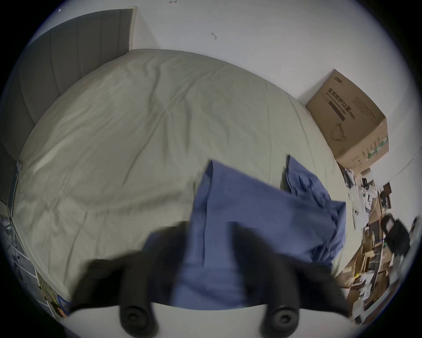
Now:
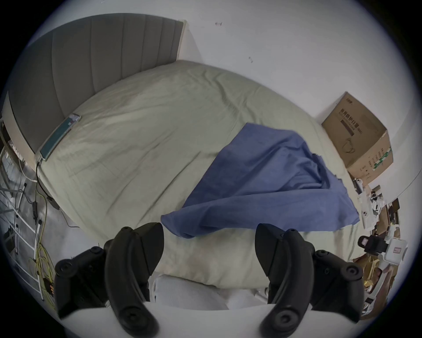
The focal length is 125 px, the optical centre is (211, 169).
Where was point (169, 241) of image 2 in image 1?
out of view
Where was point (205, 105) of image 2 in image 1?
[116, 116]
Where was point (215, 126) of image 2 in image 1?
[114, 153]
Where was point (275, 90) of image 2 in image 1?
[246, 68]
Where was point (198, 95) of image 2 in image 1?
[116, 100]
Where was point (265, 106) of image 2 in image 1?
[222, 91]
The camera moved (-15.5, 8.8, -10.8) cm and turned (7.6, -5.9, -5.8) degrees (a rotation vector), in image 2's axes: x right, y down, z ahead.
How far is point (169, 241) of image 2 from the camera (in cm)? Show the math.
Match in image 1: out of view, so can't triangulate
Estimated depth ≈ 14.2 cm
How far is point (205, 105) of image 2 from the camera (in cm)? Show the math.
Match in image 1: (116, 116)
Lens distortion: too large to triangulate
Estimated depth ≈ 34.8 cm
